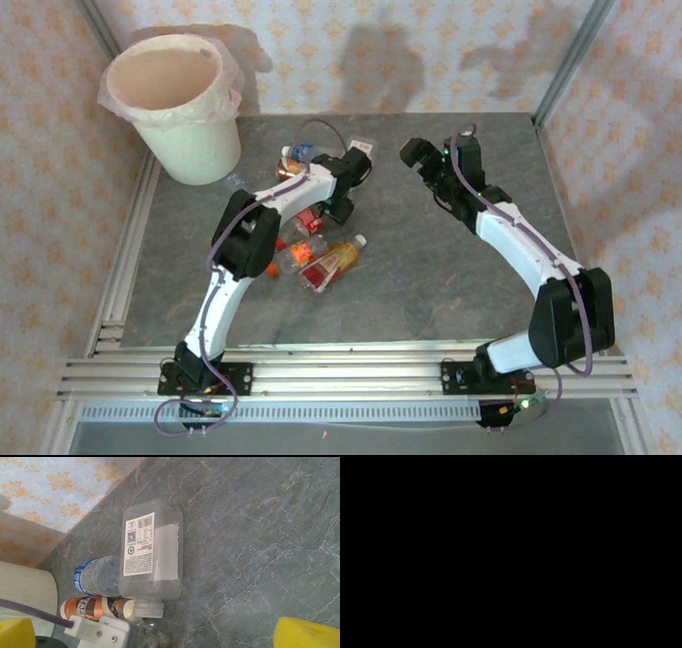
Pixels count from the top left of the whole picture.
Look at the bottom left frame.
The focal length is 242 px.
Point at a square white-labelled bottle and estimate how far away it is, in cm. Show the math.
Location: (152, 552)
Endpoints: (149, 616), (152, 500)
Size in pixels = √((152 - 149)² + (616 - 500)²) = 116 px
Actual size ≈ 15.9 cm
Distance from the camera = focal length · actual size / size in pixels = 242 · 15.9 / 116 = 33.2 cm
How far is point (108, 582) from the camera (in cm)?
36.4
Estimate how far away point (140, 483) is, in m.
0.46
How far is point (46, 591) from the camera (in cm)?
56.5
